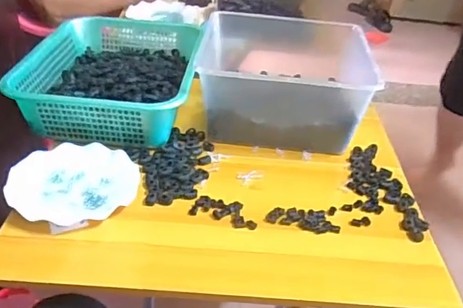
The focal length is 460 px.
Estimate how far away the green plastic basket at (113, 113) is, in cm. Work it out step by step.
Opposite edges: (2, 76), (189, 93)
Real size ~ 35.9 cm
Size in the image = sqrt((189 - 2)**2 + (93 - 76)**2) = 188 px
Depth = focal length * real size / size in the image = 460 * 35.9 / 188 = 87.8 cm
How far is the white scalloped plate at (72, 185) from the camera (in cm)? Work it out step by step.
Opposite edges: (5, 199), (139, 166)
Real size ~ 20.8 cm
Size in the image = sqrt((139 - 5)**2 + (199 - 166)**2) = 138 px
Depth = focal length * real size / size in the image = 460 * 20.8 / 138 = 69.3 cm
